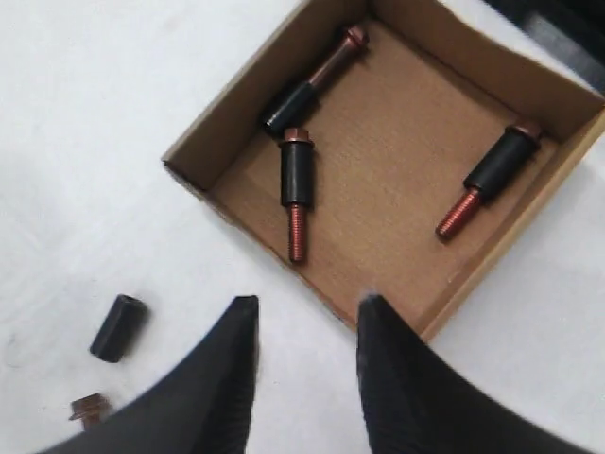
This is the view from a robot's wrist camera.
What is the Euclidean distance between the surface at (x=455, y=65) and the surface at (x=511, y=164), in cm? Digits only. -> 6.7
Give the depth of the surface at (x=128, y=69) relative to the camera. Measure in cm. Digits only. -> 30.5
So how far away from us is the surface at (x=251, y=436) in this picture, in cm? Digits only. -> 24.9
What distance is the surface at (x=114, y=285) from the camera at, in cm? Digits only. -> 27.7
How far from the camera would you say the surface at (x=137, y=96) is, in cm? Digits only. -> 30.0
Report the depth value at the surface at (x=455, y=65). Measure in cm. Digits only. -> 26.9
What's the camera depth reading for the surface at (x=556, y=122), in cm? Digits only. -> 24.6
how far away is the surface at (x=137, y=96) from the surface at (x=114, y=285)
Measure in cm. Digits only. -> 12.0
